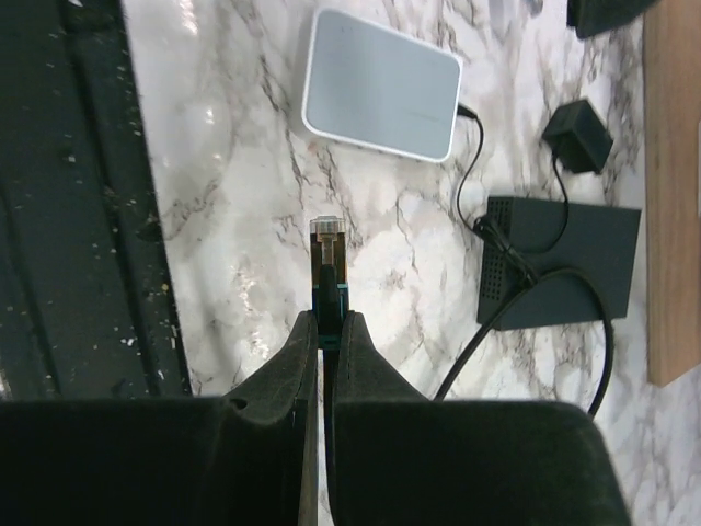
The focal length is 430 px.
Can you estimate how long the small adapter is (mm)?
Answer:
61 mm.
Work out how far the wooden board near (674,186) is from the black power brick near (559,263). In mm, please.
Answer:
190 mm.
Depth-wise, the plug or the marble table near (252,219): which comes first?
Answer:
The plug.
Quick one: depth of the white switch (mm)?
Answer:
250 mm.
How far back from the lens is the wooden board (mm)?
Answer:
416 mm.
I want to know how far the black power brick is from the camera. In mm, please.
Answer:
334 mm.
